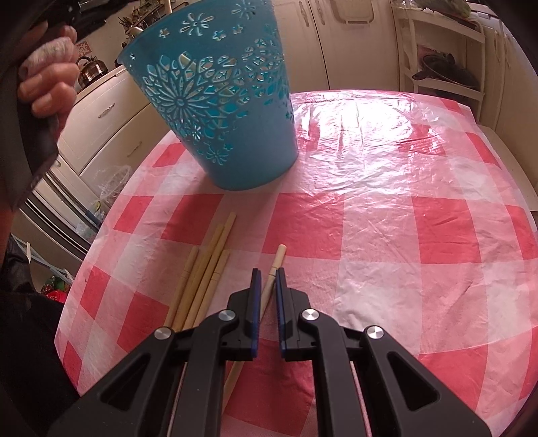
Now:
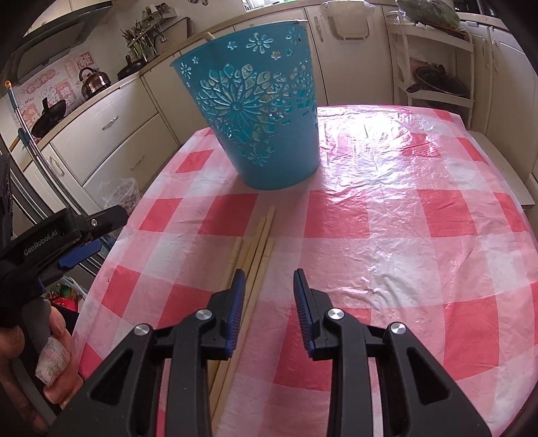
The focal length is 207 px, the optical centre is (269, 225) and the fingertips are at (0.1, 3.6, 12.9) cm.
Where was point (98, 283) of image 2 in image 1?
[77, 283]
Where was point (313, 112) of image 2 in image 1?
[282, 99]
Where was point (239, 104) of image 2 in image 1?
[182, 99]
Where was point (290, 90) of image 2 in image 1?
[243, 75]
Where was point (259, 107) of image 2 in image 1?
[205, 100]
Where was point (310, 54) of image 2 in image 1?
[275, 30]
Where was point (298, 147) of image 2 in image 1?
[264, 141]
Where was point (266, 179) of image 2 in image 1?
[231, 178]
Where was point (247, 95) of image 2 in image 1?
[190, 87]
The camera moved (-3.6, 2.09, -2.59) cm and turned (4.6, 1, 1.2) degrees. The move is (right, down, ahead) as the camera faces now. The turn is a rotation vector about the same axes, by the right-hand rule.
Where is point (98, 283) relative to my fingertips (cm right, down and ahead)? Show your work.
Same point in image 1: (77, 283)
Lens distortion: too large to triangulate
Depth ≈ 19.4 cm
Right of the camera ≈ -22.3 cm
Down from the camera ≈ 7.7 cm
Offset = (right, down, depth) − fingertips = (-22.3, 7.7, 19.4) − (0.1, 3.6, 12.9) = (-22.4, 4.1, 6.5) cm
If I closed now, would that point be between the fingertips? no
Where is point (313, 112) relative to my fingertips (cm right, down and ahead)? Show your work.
Same point in image 1: (282, 99)
Lens distortion: too large to triangulate
Depth ≈ 16.9 cm
Right of the camera ≈ 4.2 cm
Down from the camera ≈ -10.5 cm
Offset = (right, down, depth) − fingertips = (4.2, -10.5, 16.9) − (0.1, 3.6, 12.9) = (4.1, -14.1, 4.0) cm
If I closed now, would that point be between the fingertips? no
